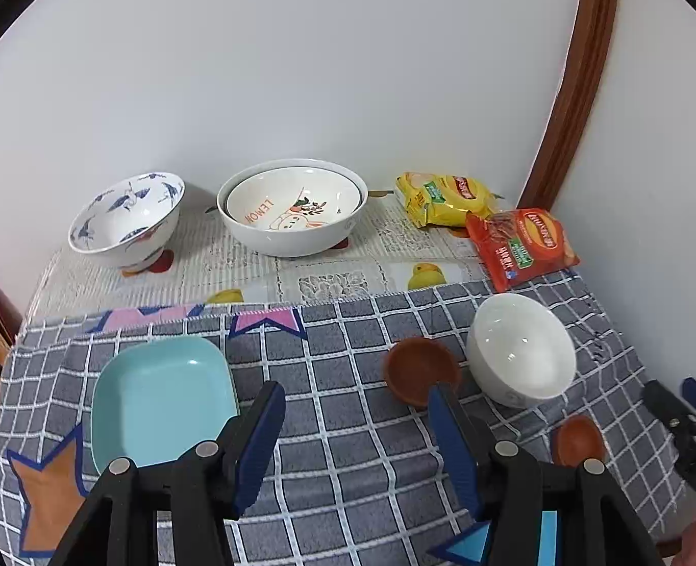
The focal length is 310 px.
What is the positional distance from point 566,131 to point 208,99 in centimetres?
66.1

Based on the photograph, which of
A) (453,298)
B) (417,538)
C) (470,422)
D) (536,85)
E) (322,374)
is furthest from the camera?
(536,85)

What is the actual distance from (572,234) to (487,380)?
0.519 m

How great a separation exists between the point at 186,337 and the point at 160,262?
0.596 ft

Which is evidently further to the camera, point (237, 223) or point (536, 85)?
point (536, 85)

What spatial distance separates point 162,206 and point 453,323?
43.7 cm

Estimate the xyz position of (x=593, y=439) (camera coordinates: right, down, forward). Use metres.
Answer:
(0.256, 0.157, 0.221)

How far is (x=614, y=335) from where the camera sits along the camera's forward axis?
0.328m

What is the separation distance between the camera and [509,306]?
1.005 ft

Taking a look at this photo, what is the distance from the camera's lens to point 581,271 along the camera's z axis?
0.540 m

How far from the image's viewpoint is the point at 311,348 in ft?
1.008

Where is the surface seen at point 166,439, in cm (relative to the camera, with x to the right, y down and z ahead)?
(-16.0, 13.1, 21.4)

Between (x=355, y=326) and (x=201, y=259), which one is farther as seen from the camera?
(x=201, y=259)

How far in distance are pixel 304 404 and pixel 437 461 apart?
0.126 metres

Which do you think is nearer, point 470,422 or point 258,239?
point 470,422

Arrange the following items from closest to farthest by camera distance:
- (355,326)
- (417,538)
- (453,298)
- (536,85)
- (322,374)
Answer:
(417,538)
(322,374)
(355,326)
(453,298)
(536,85)

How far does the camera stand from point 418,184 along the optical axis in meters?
0.464

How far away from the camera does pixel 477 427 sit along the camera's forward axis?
0.079 meters

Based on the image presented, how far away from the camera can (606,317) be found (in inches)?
14.83

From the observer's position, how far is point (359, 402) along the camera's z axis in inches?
10.67

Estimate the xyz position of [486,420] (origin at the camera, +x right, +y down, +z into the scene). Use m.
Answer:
(0.135, 0.131, 0.262)

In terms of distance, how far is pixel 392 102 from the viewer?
0.441 metres

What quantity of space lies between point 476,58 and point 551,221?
1.000ft
